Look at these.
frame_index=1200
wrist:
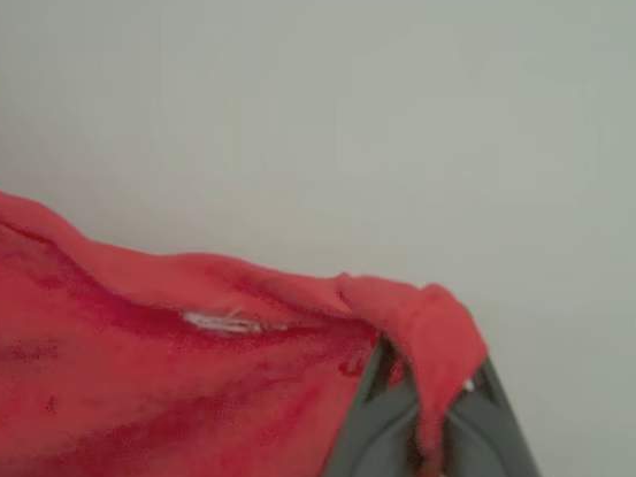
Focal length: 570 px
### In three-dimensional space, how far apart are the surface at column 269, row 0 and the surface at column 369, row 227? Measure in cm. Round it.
12 cm

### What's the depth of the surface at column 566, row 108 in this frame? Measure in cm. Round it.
26 cm

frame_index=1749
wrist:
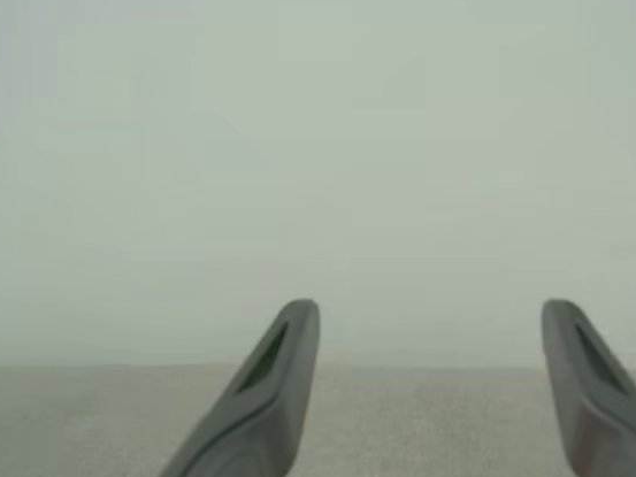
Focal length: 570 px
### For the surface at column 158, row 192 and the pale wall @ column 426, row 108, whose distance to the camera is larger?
the surface at column 158, row 192

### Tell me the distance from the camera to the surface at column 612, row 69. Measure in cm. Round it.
55 cm

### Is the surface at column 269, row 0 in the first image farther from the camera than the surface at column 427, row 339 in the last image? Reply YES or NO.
NO

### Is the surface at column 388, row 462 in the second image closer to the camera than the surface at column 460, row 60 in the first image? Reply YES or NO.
NO

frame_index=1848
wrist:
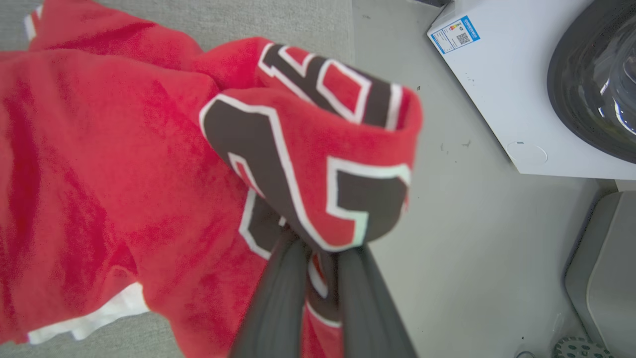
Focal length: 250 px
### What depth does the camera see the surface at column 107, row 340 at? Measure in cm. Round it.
14 cm

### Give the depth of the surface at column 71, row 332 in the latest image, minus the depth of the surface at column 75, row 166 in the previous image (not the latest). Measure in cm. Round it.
-64 cm

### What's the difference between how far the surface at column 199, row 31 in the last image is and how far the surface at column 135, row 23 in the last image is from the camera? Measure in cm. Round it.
2 cm

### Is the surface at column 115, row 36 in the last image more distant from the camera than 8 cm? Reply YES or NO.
YES

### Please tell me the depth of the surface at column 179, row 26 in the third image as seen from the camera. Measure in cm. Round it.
15 cm

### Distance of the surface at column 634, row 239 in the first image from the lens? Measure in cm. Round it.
26 cm

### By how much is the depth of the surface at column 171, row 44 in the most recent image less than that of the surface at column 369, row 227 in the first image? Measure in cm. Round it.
17 cm

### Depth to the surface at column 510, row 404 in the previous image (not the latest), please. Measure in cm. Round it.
42 cm

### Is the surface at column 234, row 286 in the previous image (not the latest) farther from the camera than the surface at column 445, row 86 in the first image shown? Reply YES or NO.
YES

